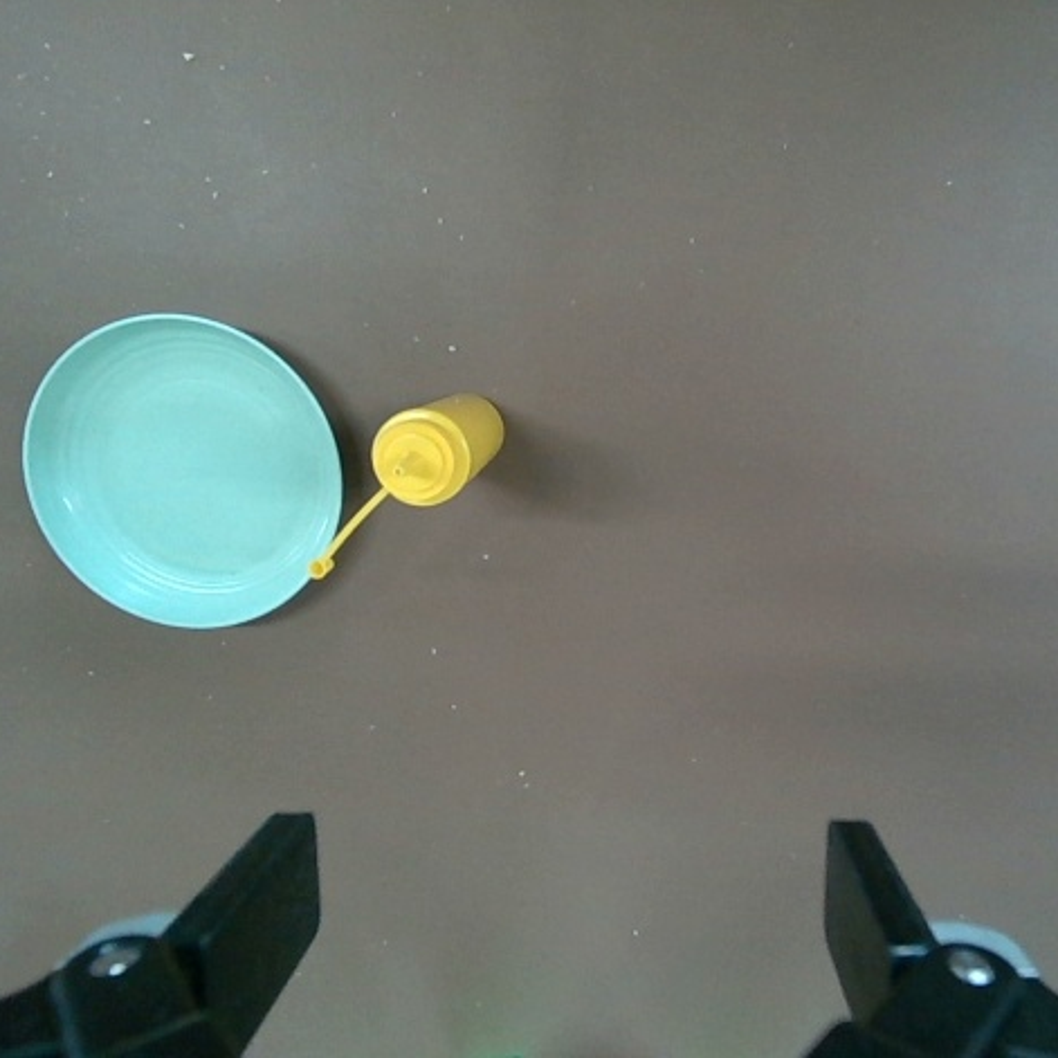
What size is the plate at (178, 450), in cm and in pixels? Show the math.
Actual span ≈ 19.5 cm
Opposite edges: (39, 386), (320, 551)
Span in pixels = sqrt((320 - 39)^2 + (551 - 386)^2) = 326 px
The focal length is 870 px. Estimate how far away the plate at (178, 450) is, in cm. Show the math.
Distance = focal length * actual span / span in pixels = 870 * 19.5 / 326 = 52.0 cm
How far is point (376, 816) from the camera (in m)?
0.62
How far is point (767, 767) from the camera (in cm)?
60.9
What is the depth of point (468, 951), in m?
0.64
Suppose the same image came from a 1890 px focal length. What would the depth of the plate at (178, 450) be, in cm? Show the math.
Distance = focal length * actual span / span in pixels = 1890 * 19.5 / 326 = 113.1 cm
